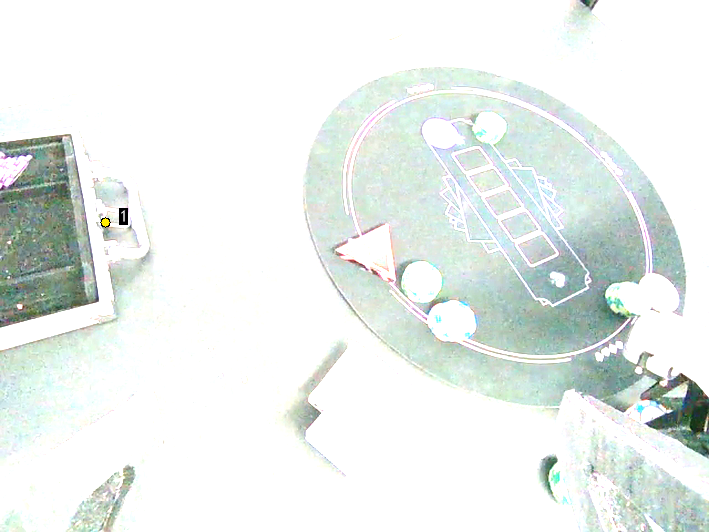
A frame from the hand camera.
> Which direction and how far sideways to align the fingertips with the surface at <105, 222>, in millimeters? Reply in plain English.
My estimate is 250 mm left.
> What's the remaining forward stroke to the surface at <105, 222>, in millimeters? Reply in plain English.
325 mm.
